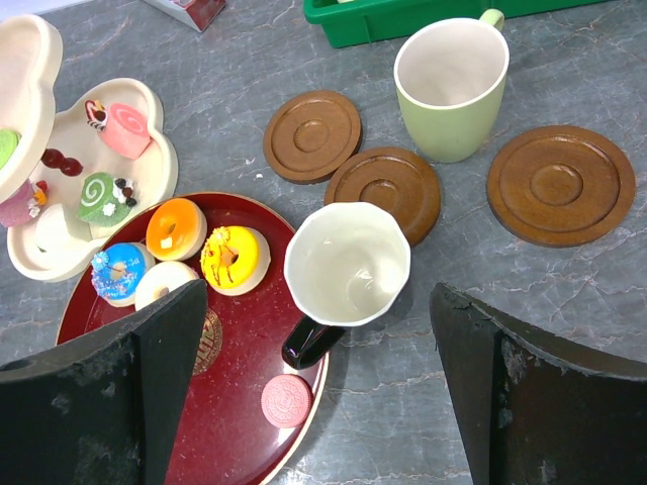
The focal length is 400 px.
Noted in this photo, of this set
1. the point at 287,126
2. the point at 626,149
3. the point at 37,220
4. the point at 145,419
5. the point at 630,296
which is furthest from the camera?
the point at 37,220

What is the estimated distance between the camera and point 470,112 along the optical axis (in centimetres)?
28.7

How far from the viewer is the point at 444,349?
13.5 cm

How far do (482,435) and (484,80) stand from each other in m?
0.300

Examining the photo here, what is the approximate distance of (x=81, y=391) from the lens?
0.073m

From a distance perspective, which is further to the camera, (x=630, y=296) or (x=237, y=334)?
(x=237, y=334)

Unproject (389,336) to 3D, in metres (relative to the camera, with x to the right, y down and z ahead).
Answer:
(0.059, 0.080, 0.342)

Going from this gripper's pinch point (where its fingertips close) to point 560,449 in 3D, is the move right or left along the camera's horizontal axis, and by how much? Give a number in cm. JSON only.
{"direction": "right", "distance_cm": 4.6}

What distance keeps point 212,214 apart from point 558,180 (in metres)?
0.333

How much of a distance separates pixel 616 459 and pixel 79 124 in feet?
2.141

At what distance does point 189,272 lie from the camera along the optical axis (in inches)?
15.27

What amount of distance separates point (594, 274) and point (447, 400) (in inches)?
6.05

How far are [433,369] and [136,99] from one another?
1.608 ft

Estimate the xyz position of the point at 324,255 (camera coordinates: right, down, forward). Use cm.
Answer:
(0.2, 0.8, 29.2)

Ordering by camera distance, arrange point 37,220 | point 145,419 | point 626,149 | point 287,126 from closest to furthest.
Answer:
1. point 145,419
2. point 626,149
3. point 287,126
4. point 37,220

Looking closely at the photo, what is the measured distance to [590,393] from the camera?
0.063 m

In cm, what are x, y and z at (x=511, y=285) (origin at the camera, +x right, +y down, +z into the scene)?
(15.6, 3.4, 32.6)

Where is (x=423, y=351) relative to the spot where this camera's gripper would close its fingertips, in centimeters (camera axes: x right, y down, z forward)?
(8.7, 7.2, 18.1)

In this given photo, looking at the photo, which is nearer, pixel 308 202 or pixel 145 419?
pixel 145 419

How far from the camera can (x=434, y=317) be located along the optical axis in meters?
0.145

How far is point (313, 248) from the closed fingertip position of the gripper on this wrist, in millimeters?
134

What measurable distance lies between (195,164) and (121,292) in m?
0.168

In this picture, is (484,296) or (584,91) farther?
(584,91)

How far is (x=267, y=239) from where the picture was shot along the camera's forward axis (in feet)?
1.312

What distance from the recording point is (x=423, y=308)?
1.120 feet

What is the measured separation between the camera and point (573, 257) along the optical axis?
1.044ft

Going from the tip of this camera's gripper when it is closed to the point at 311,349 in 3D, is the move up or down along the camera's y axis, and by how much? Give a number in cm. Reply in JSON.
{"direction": "down", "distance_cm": 5.3}
